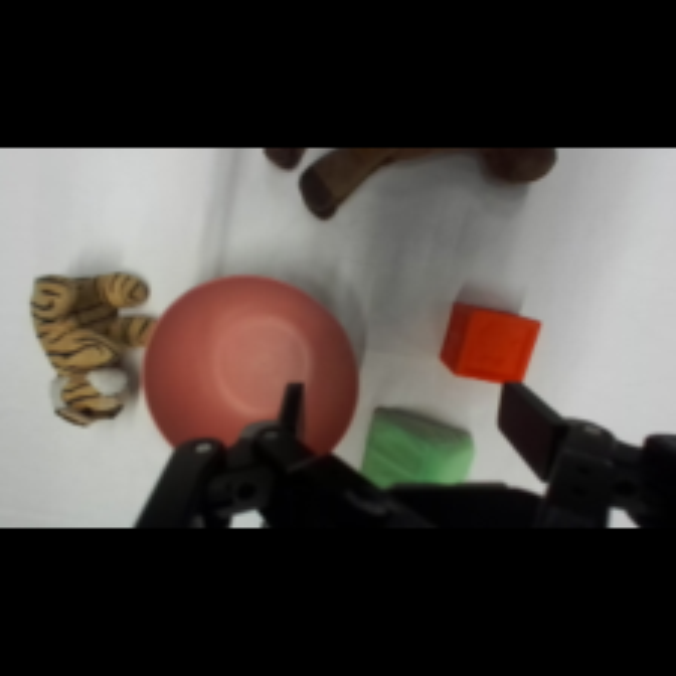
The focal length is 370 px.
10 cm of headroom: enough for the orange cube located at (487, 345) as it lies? Yes.
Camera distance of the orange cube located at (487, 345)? 29.7 cm.
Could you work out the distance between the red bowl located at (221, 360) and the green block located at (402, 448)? 18.7 cm.
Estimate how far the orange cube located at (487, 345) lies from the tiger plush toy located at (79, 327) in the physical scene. 33.7 cm.
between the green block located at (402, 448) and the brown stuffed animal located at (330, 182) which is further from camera The green block.
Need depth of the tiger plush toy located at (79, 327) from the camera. 30.4 cm.
